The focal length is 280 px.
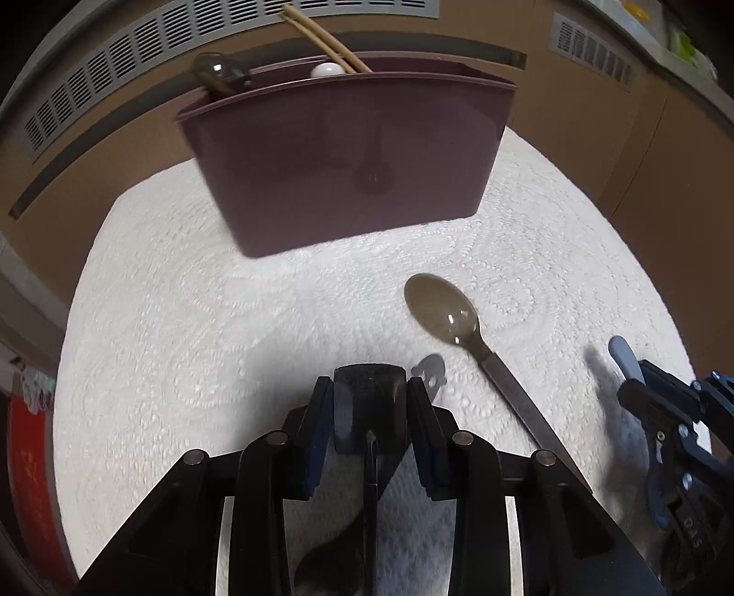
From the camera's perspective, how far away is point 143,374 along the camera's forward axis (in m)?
0.127

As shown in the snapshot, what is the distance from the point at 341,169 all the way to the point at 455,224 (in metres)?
0.091

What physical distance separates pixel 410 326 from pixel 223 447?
0.112 m

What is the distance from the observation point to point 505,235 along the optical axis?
0.179 metres

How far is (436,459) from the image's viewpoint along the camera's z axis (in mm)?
70

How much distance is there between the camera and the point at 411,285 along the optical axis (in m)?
0.154

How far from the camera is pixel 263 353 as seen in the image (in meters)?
0.136

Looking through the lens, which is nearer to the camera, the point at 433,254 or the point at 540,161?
the point at 433,254

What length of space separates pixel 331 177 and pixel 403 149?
1.62 inches

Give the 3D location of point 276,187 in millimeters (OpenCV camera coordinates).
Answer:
(-47, -63, 131)

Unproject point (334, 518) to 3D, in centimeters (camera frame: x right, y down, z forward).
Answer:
(-1.4, 8.8, 9.5)

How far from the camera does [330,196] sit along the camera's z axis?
14.6cm

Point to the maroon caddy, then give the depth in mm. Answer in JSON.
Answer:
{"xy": [348, 160], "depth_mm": 129}

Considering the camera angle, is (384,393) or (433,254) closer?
(384,393)

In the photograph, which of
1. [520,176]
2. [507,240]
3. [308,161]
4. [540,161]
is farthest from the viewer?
[540,161]

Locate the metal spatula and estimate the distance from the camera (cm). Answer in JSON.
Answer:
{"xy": [369, 403], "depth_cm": 10.4}

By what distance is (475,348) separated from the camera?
133 mm

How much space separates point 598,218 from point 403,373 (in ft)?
0.846

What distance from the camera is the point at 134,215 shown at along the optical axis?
214 mm
